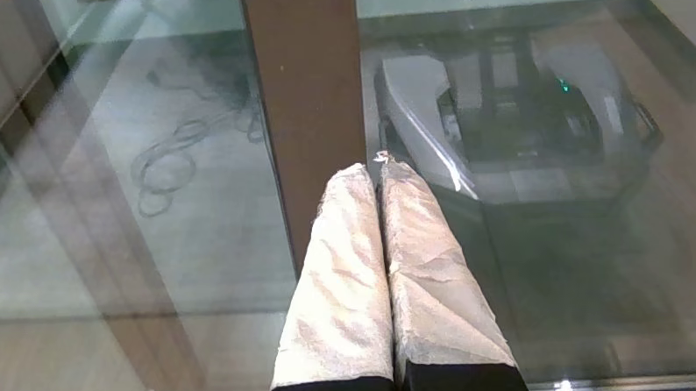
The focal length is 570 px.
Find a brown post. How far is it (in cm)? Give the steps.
Pixel: (297, 49)
Edges: (258, 81), (359, 61)
Size in pixels = sqrt((359 - 258)**2 + (81 - 61)**2) = 103 px
Real size ~ 8.5 cm
Distance from the camera = focal length * real size / size in pixels = 570 * 8.5 / 103 = 47.0 cm
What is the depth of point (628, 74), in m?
0.520
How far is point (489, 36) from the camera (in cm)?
49.8
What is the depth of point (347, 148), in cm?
52.4
